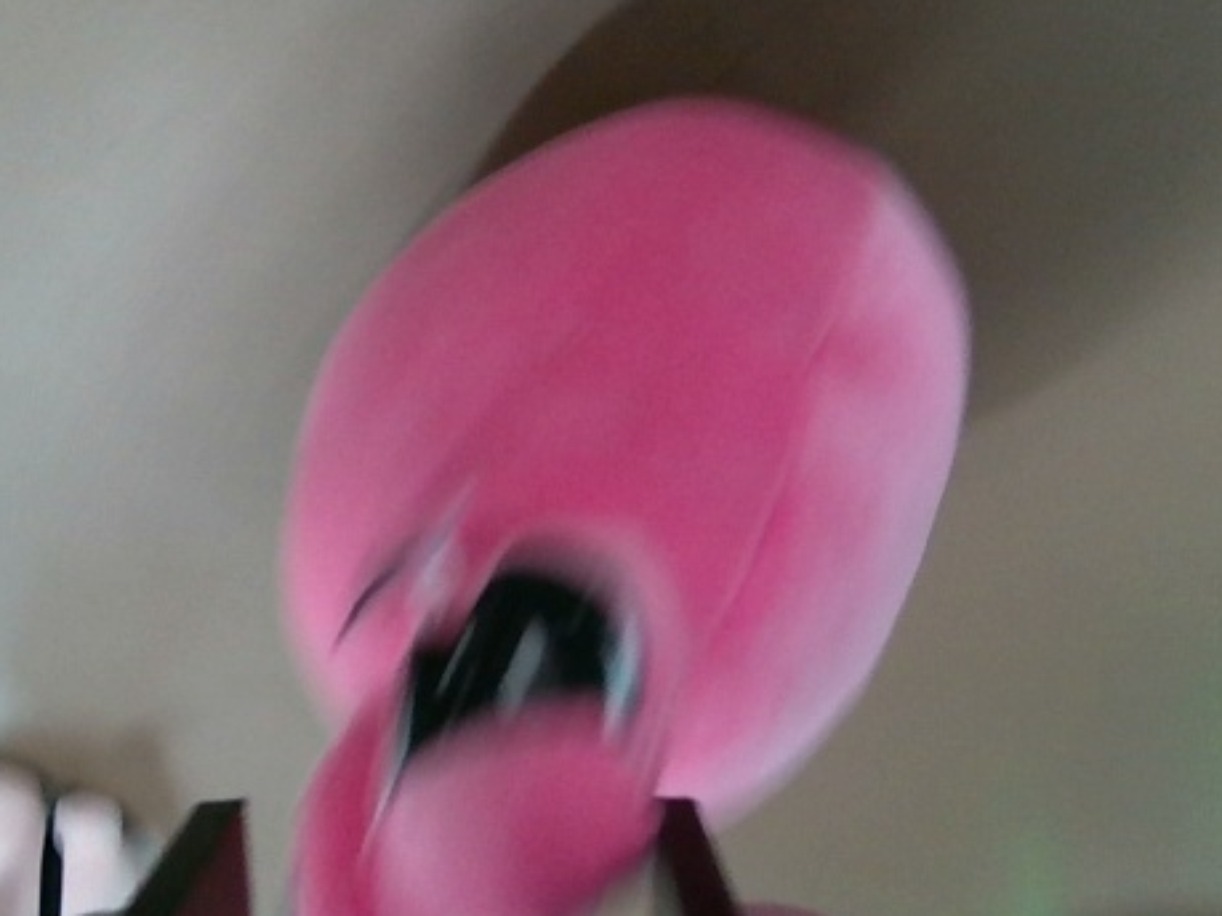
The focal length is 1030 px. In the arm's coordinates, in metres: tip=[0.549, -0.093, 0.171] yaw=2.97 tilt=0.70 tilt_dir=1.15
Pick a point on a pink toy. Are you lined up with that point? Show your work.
Pink toy: pixel (648, 392)
Where the gripper would land if lowered vertically: (447, 840)
Gap right in the image ≈ 0.022 m
Gap up in the image ≈ 0.040 m
Image right, in the arm's axes = (cos(yaw), sin(yaw)) = (cos(2.97), sin(2.97)) = (-0.985, 0.171)
Image up, in the arm's axes = (-sin(yaw), cos(yaw)) = (-0.171, -0.985)
Move = gap right × image right + gap up × image up = 0.022 × (-0.985, 0.171) + 0.040 × (-0.171, -0.985) = (-0.029, -0.036) m
Goal = tip + move = (0.549, -0.093) + (-0.029, -0.036) = (0.520, -0.129) m
Length of the move = √((-0.029)² + (-0.036)²) = 0.046 m
Lined up (within 0.02 m)? 0.046 ≥ 0.02, so no
